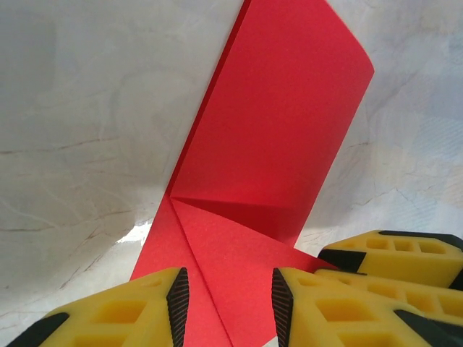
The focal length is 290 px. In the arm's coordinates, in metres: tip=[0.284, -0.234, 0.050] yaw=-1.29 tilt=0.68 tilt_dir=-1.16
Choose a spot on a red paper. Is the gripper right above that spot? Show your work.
Red paper: at (293, 74)
Going straight down, the gripper lands at: (179, 238)
Offset right in the picture ≈ 0.060 m
Offset up in the picture ≈ 0.063 m
Picture right, in the arm's axes = (cos(yaw), sin(yaw)) = (cos(-1.29), sin(-1.29)) = (0.277, -0.961)
Picture up, in the arm's axes = (-sin(yaw), cos(yaw)) = (0.961, 0.277)
Move = offset right * picture right + offset up * picture up = 0.060 * (0.277, -0.961) + 0.063 * (0.961, 0.277) = (0.077, -0.040) m
Target = tip + move = (0.284, -0.234) + (0.077, -0.040) = (0.361, -0.274) m
Distance to move = sqrt(0.077^2 + (-0.040)^2) = 0.087 m
Lined up (within 0.02 m)? 0.087 >= 0.02, so no
